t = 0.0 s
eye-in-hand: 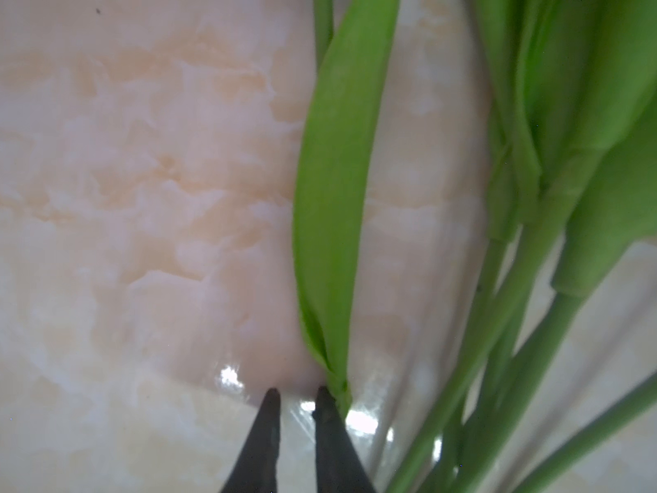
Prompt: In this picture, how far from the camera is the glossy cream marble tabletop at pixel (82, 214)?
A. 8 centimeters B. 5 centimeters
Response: A

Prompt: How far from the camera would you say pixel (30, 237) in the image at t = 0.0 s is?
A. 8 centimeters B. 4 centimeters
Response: A

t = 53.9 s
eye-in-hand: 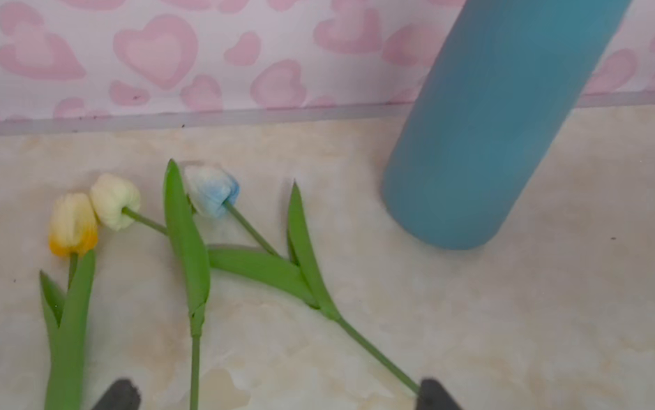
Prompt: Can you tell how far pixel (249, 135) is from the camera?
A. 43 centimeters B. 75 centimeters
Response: A

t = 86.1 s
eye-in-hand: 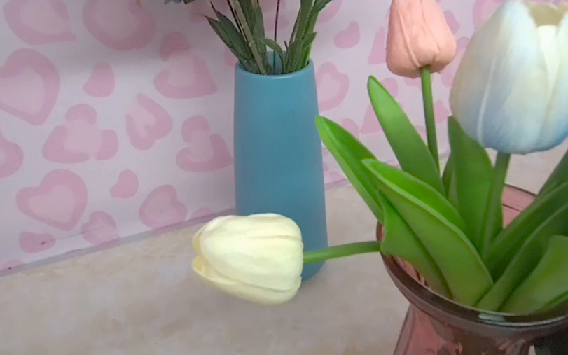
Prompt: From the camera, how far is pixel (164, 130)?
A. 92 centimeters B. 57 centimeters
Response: B

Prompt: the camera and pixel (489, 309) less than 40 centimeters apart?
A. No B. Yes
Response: B

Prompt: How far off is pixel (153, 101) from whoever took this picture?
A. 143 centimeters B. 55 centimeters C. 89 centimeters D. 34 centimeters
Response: B

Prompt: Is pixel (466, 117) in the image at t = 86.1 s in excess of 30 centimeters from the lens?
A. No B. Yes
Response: A

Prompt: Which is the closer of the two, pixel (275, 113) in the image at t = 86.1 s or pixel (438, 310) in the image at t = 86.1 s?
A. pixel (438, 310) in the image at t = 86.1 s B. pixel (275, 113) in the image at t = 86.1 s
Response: A

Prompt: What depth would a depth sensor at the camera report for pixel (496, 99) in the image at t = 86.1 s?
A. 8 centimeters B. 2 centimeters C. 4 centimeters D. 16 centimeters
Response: D

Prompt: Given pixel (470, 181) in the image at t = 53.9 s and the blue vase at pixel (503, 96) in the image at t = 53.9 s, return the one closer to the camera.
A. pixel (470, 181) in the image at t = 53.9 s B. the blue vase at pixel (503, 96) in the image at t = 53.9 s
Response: B

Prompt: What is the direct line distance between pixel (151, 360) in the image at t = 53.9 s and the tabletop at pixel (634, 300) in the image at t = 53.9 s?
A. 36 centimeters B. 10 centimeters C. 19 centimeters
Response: A

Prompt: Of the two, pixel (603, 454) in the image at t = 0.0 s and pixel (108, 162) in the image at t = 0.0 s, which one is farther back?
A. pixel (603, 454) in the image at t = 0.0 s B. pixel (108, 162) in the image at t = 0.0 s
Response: A

